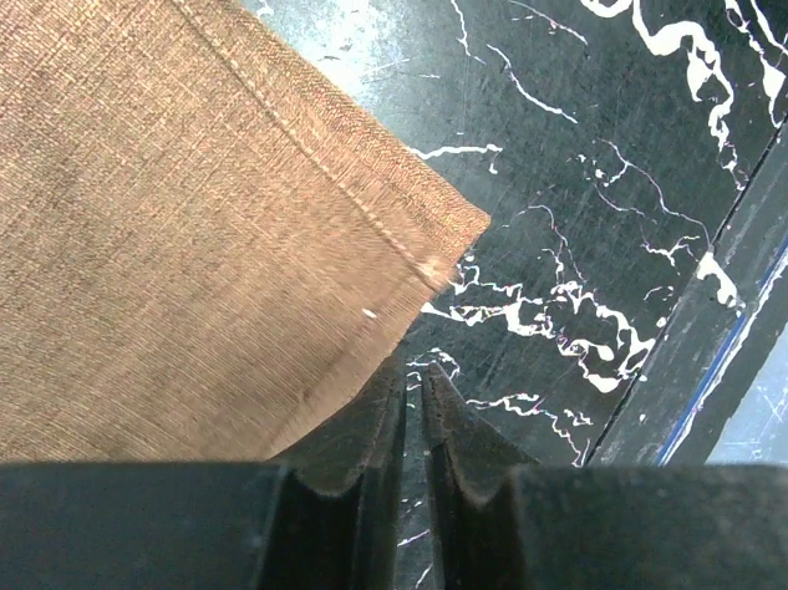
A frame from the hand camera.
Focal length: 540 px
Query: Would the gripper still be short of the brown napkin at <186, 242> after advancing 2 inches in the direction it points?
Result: No
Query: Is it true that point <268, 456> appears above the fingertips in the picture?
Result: No
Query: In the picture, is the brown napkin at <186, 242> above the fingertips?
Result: Yes
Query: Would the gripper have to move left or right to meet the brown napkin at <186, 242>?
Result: Left
